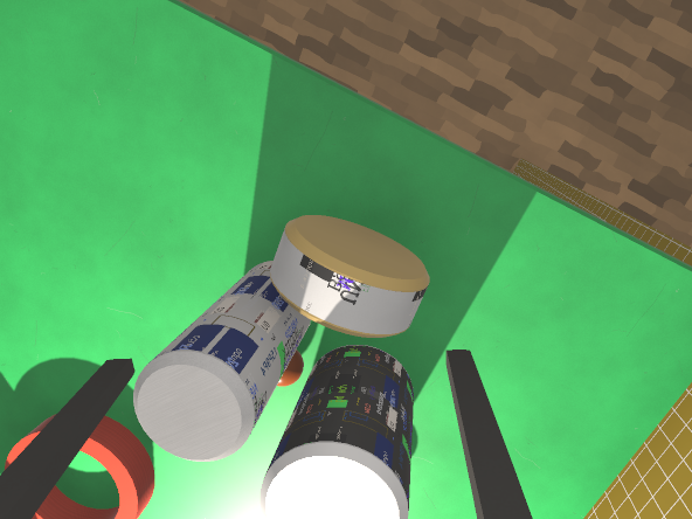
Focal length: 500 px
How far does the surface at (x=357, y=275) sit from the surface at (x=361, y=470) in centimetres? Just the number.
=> 9
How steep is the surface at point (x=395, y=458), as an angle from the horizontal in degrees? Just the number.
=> 90
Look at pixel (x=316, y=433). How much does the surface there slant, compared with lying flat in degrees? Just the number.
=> 90
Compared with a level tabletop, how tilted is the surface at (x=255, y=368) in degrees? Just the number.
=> 90
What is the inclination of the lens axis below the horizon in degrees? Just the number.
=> 71
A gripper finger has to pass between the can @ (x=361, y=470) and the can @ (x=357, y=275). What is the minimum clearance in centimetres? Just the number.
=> 4
